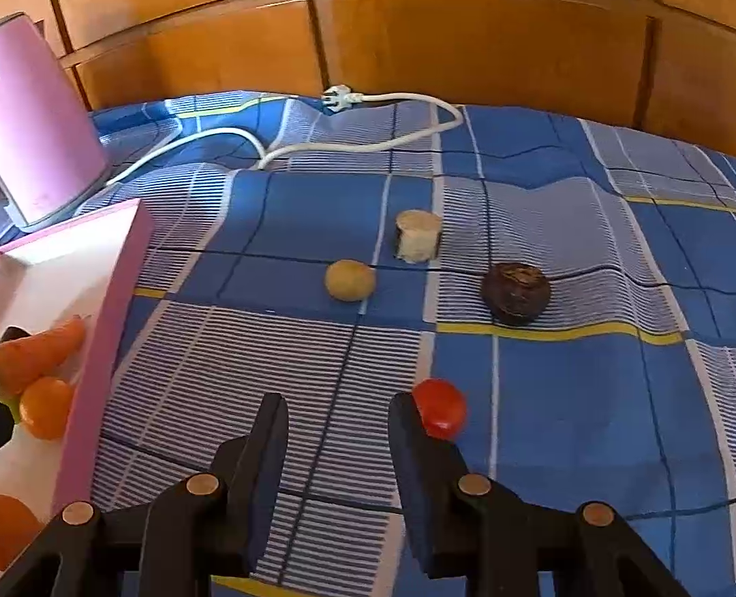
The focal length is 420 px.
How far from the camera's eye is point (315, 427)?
196 mm

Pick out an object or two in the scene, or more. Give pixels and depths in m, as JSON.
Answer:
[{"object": "tomato", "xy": [439, 406], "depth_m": 0.179}, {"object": "blue cloth", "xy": [653, 429], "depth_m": 0.173}]

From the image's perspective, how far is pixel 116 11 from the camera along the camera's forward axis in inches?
15.07

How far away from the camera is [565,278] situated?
0.25 metres

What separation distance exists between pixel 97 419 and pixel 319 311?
0.479 feet

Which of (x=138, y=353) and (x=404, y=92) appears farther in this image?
(x=404, y=92)

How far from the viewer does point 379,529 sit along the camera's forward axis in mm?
157

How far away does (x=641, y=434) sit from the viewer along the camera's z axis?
6.80 inches

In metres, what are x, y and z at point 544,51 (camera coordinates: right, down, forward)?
(0.205, -0.275, 0.382)

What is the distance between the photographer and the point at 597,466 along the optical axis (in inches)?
6.52

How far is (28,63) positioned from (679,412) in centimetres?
59.7

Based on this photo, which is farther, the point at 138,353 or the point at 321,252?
the point at 321,252

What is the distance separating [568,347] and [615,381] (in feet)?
0.11

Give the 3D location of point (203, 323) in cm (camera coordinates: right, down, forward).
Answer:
(-10.3, 1.6, 24.9)

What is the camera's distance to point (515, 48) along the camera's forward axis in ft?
1.27

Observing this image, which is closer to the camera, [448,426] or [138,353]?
[448,426]

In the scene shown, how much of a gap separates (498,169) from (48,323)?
1.296 feet

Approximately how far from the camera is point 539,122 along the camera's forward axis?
0.39 m
